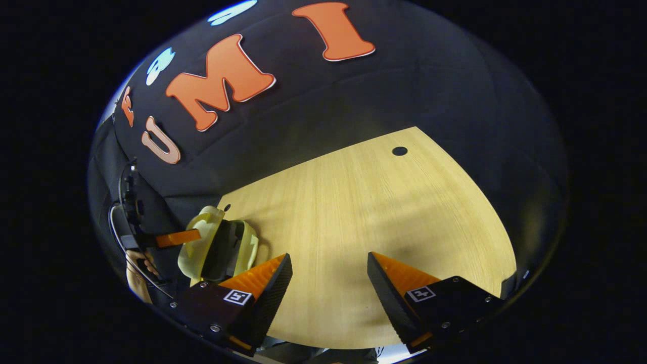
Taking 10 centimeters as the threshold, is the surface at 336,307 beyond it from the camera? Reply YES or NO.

YES

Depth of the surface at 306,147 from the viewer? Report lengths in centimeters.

62.3 centimeters

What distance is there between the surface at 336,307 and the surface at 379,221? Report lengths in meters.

0.257 meters

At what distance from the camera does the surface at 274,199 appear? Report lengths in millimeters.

616 millimeters

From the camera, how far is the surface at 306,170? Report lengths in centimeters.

66.0 centimeters

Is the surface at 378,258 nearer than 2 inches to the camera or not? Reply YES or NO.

NO

